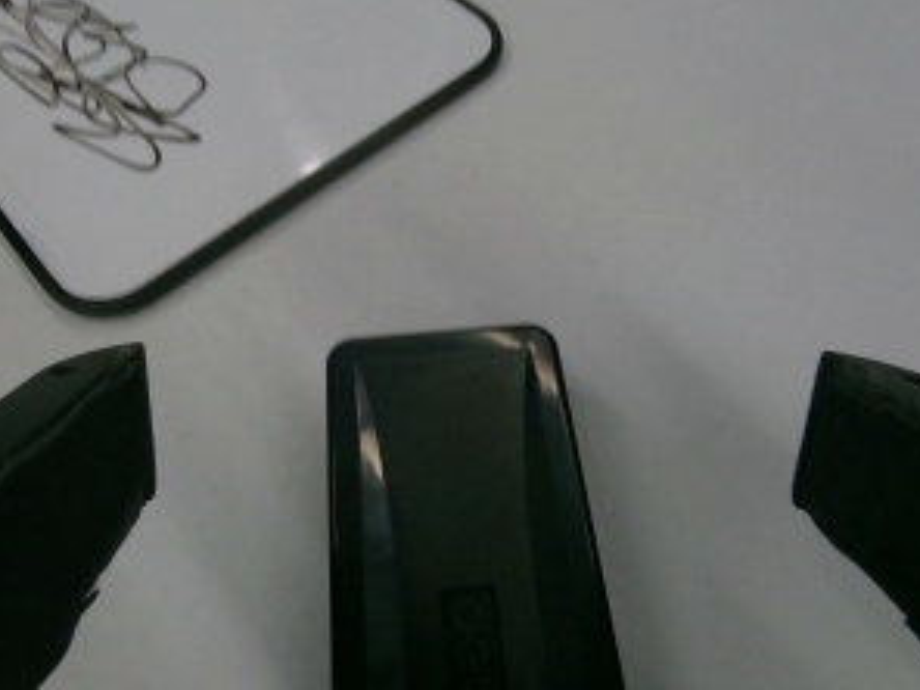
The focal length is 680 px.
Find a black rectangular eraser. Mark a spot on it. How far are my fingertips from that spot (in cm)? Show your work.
Where the fingertips would meet: at (456, 356), depth: about 11.2 cm
Black rectangular eraser: at (461, 517), depth: about 12.3 cm
Ahead = object depth - fingertip depth = 12.3 - 11.2 = 1.1 cm
Right of the fingertips: about 0.2 cm
Down from the fingertips: about 3.0 cm
Distance = sqrt(ahead^2 + right^2 + down^2) = sqrt(1.1^2 + 0.2^2 + 3.0^2) = 3.2 cm
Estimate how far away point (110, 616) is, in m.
0.142
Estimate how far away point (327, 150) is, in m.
0.197
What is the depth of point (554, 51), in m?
0.219
